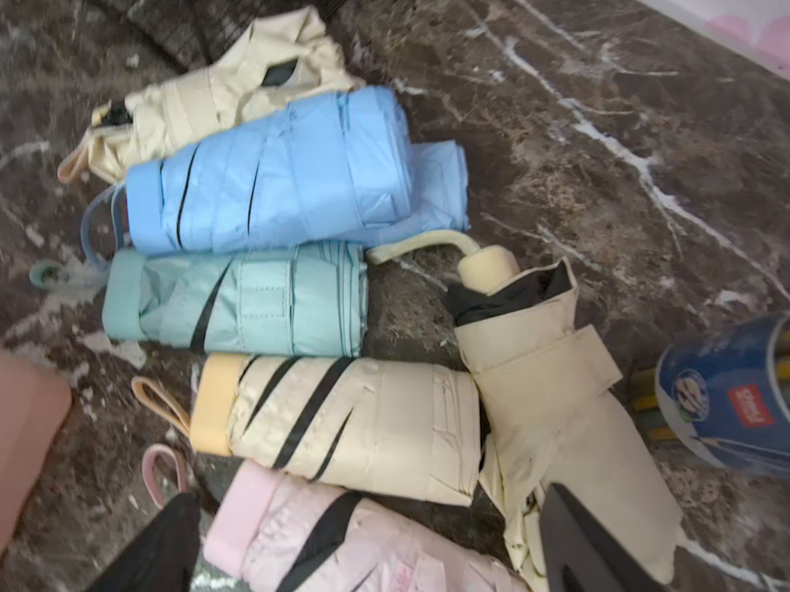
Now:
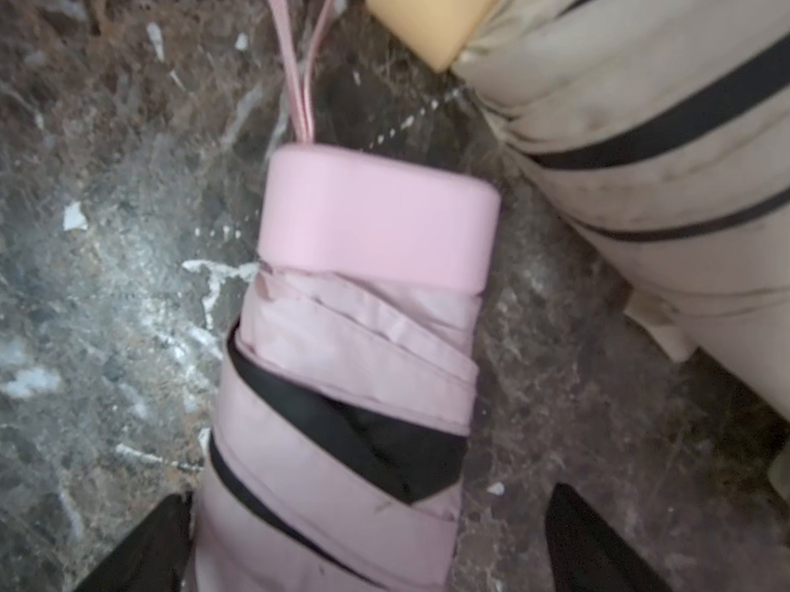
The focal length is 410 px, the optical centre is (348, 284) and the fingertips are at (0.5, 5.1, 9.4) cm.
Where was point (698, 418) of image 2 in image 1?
[455, 521]
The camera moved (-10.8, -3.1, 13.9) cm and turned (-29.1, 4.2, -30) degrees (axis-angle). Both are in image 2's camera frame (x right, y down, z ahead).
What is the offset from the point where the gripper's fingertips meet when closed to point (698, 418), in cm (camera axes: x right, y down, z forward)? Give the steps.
Match in image 1: (455, 521)
Lens distortion: small
Without the rotation = (455, 521) rotated by (29.1, -4.2, 30) degrees = (348, 308)
Disparity in x = 348 - 698 = -350 px
Pixels from centre = 348 - 348 = 0 px
Depth = (focal length × move right - pixels from centre × move ahead) / disparity = (410 × (-10.8) - 0 × 13.9) / (-350) = (-4428 - 0) / (-350) = -4428 / (-350) = 12.7 cm
Right of the camera ≈ 10.9 cm
Down from the camera ≈ 3.9 cm
Offset = (right, down, depth) - fingertips = (10.9, 3.9, 12.7) - (0.5, 5.1, 9.4) = (10.4, -1.2, 3.3) cm
Between the fingers? no
